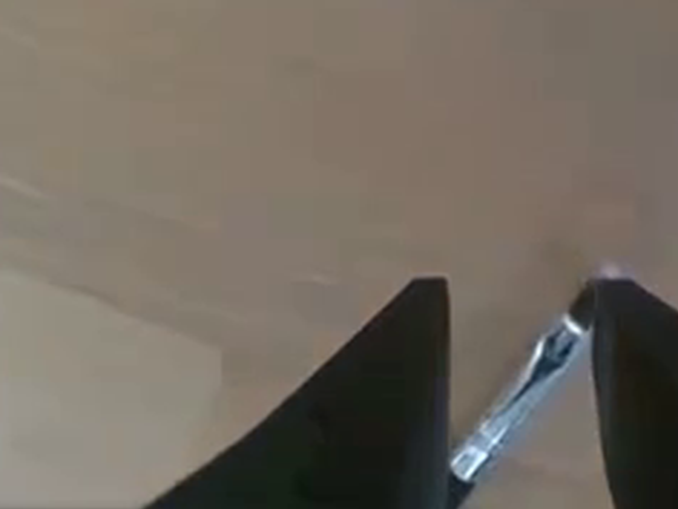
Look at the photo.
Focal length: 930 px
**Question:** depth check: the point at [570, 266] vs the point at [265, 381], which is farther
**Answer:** The point at [265, 381] is the farther one.

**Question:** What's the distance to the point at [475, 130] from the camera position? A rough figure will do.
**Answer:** It's roughly 13 cm from the lens.

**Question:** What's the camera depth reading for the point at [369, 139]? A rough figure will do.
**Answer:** About 14 cm.

